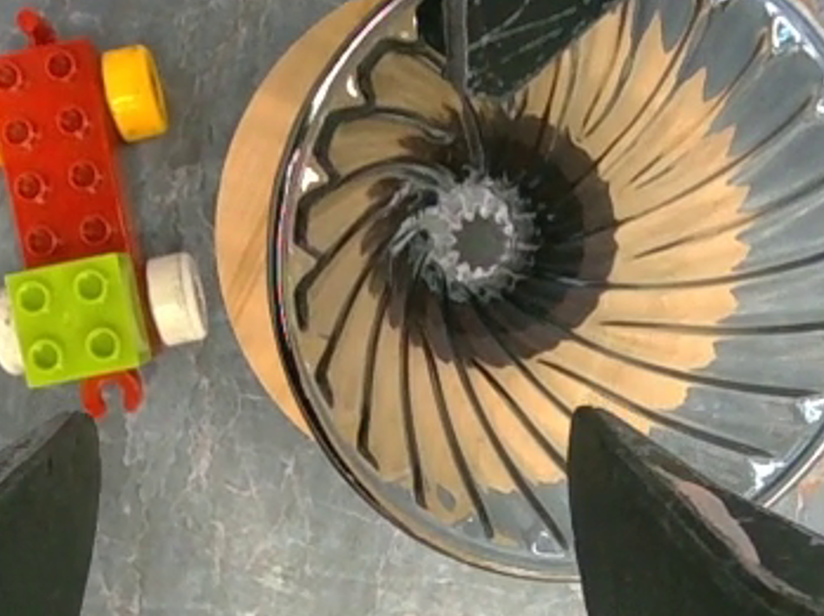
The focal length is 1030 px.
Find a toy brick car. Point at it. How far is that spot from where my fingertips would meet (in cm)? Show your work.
Where the fingertips would meet: at (328, 436), depth ≈ 14.9 cm
Toy brick car: at (100, 305), depth ≈ 27.8 cm
Ahead = object depth - fingertip depth = 27.8 - 14.9 = 12.9 cm
Right of the fingertips ≈ -6.4 cm
Down from the fingertips ≈ -1.9 cm
Distance = √(ahead² + right² + down²) = √(12.9² + (-6.4)² + (-1.9)²) = 14.5 cm
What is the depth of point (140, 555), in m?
0.329
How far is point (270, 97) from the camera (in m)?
0.228
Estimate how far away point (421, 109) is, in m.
0.184
